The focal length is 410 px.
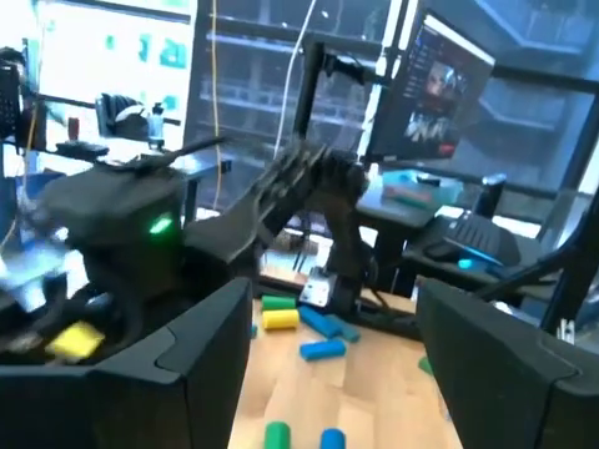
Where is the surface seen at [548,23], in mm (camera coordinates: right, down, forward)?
(1859, -1507, 3062)

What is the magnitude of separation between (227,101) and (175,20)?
2.560 ft

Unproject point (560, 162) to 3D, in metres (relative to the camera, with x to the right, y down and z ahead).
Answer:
(2.109, -0.498, 3.304)

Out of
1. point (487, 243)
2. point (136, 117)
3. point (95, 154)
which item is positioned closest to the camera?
point (487, 243)

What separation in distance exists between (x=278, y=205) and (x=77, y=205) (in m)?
0.198

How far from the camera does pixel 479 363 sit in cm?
7.7

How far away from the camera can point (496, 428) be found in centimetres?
7.2

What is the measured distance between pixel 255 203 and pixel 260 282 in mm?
465

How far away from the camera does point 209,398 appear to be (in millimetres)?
70

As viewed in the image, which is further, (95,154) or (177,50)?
(177,50)

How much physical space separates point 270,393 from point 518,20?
3.526m

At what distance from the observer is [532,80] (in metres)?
3.178

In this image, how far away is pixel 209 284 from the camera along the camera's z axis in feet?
0.967

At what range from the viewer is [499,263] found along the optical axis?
1.029 meters

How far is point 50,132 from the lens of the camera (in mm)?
2144

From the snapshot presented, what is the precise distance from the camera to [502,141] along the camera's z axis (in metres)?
3.323

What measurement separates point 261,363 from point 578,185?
3598mm

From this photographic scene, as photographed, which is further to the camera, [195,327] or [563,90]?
[563,90]

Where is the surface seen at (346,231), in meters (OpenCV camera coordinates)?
(0.068, 0.010, 0.595)

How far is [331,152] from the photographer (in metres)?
0.465

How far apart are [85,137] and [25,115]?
40.7 centimetres

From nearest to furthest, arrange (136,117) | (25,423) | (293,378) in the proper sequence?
(25,423) → (293,378) → (136,117)
